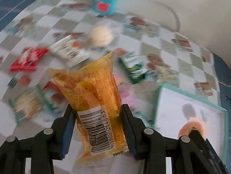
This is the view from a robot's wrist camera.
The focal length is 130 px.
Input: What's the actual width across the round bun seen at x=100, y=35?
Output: 6.3cm
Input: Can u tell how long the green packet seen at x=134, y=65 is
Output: 7.2cm
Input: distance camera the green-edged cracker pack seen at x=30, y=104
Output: 21.1cm
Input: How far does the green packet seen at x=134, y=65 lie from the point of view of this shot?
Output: 27.9cm
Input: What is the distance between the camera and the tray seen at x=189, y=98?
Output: 26.2cm
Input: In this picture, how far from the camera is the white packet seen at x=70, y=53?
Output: 28.6cm
